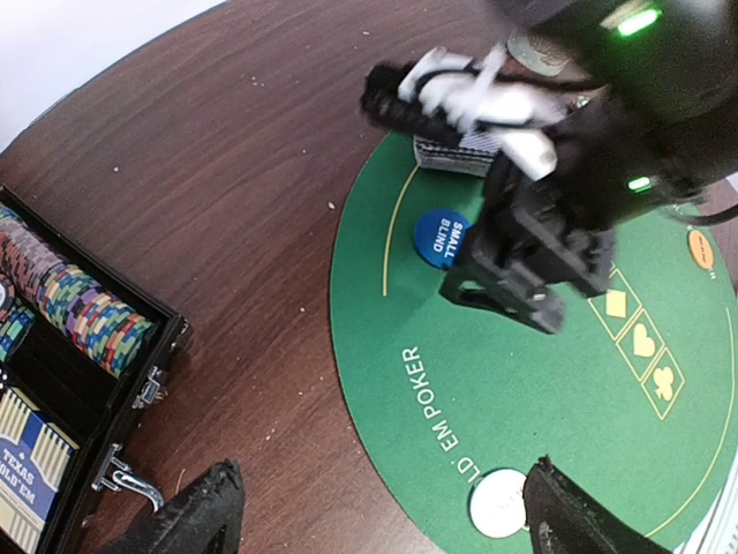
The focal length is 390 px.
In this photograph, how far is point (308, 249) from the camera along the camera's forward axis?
10.17 inches

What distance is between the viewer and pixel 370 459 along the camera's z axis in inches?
8.70

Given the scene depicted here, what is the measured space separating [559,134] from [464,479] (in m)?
0.206

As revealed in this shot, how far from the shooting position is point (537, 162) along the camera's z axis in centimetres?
14.8

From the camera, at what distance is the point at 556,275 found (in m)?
0.159

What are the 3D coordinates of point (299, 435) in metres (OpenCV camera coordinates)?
(-0.048, 0.088, 0.218)

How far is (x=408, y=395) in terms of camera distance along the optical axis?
0.237 m

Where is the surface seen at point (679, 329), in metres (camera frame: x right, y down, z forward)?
(0.295, 0.040, 0.303)

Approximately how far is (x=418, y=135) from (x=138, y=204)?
8.25 inches

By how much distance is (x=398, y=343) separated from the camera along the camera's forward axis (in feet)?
0.810

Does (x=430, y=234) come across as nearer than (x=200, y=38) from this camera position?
Yes

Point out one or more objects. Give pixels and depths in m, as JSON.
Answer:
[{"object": "open chip case", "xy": [69, 394], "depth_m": 0.186}]

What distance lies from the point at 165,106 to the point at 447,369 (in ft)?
1.025

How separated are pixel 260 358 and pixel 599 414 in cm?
25.1

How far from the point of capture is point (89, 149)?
250 mm

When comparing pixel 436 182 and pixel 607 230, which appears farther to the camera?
pixel 436 182

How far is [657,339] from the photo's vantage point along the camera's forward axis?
29.3 centimetres
